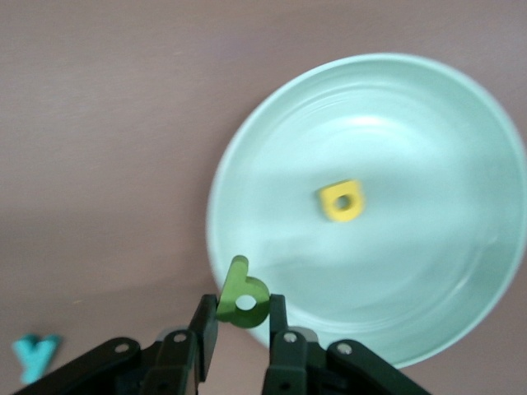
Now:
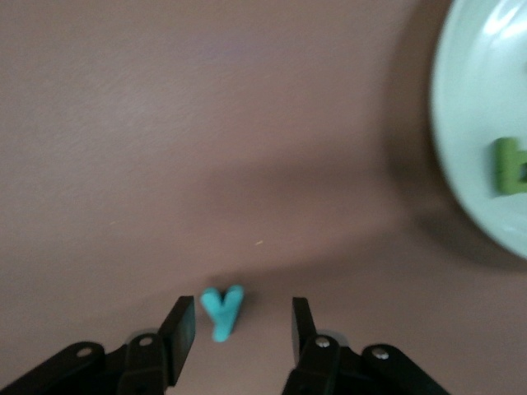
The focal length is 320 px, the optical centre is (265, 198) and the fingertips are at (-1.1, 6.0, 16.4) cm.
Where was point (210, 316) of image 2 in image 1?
[20, 361]
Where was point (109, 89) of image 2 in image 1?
out of view
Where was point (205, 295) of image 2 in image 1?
[17, 342]
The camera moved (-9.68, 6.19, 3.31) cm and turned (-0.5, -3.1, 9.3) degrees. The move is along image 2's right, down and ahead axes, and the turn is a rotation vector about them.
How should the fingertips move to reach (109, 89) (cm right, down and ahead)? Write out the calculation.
Same point in image 1: out of view, so can't triangulate
Depth ~ 17.2 cm
Right of the camera ~ -8.5 cm
Down from the camera ~ -6.0 cm
Offset = (right, down, depth) - fingertips = (-8.5, -6.0, 17.2) - (-1.1, 6.0, 16.4) = (-7.4, -12.0, 0.8) cm
Is that point where the fingertips would close? no
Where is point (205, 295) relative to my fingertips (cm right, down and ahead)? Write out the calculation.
Same point in image 1: (17, 342)
Lens distortion: small
Corrected for the turn = (17, 342) rotated by (0.5, 3.1, -9.3) degrees = (69, 369)
Shift in x = 69 - 205 = -136 px
Pixels from centre = 69 - 265 = -196 px
Depth = (focal length * move right - pixels from centre * move ahead) / shift = (320 * (-9.68) - (-196) * 3.31) / (-136) = (-3097.6 - (-648.76)) / (-136) = -2448.84 / (-136) = 18.0 cm
Right of the camera = (x - centre x) * depth / focal length = (205 - 265) * 18.0 / 320 = -3.4 cm
Down from the camera = (y - centre y) * depth / focal length = (295 - 198) * 18.0 / 320 = 5.5 cm
Offset = (right, down, depth) - fingertips = (-3.4, 5.5, 18.0) - (-1.1, 6.0, 16.4) = (-2.3, -0.5, 1.6) cm
Is that point where the fingertips would close? no
